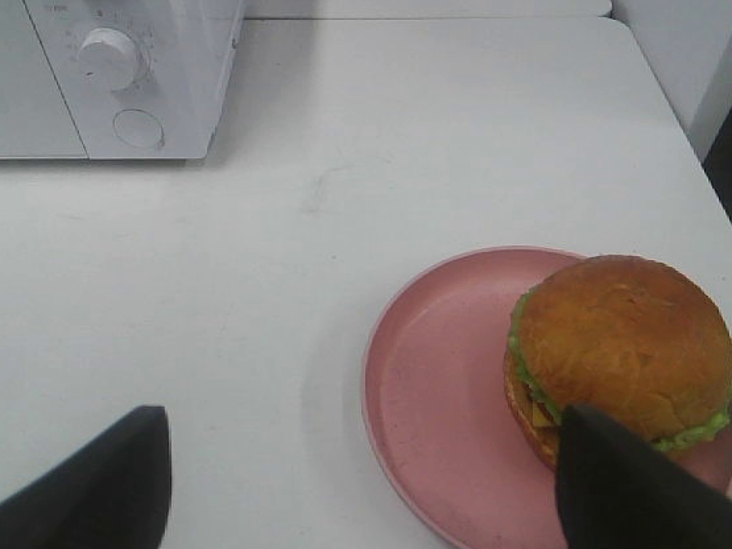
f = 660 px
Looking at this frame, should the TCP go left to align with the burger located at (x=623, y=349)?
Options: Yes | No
No

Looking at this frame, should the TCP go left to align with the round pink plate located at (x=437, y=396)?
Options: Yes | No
No

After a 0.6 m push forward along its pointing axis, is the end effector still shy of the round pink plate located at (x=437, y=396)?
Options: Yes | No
No

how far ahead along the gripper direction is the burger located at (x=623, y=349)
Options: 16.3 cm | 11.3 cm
16.3 cm

